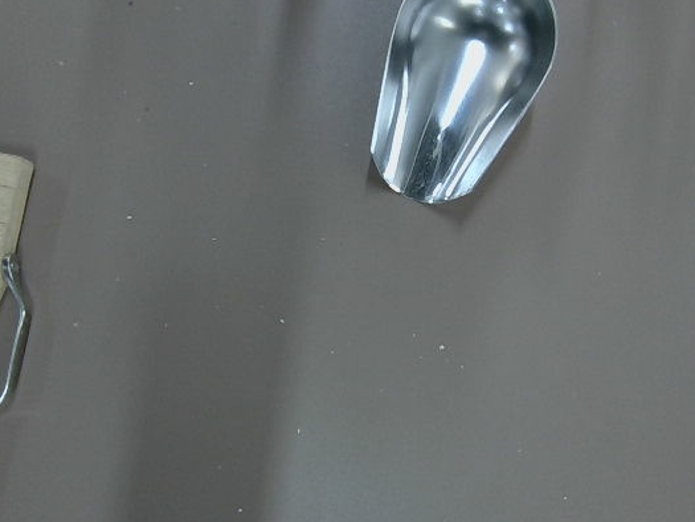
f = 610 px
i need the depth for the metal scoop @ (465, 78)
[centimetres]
Approx. 38.0 centimetres
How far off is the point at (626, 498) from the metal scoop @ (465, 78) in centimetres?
Approx. 28.1 centimetres
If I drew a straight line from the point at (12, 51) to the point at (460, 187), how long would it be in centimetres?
Approx. 30.4 centimetres
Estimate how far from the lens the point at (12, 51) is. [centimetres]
Approx. 40.9 centimetres
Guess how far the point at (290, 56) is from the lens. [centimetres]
Approx. 40.6 centimetres
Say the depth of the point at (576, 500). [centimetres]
Approx. 37.5 centimetres
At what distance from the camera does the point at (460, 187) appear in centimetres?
Approx. 37.8 centimetres
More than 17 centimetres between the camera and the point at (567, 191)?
Yes
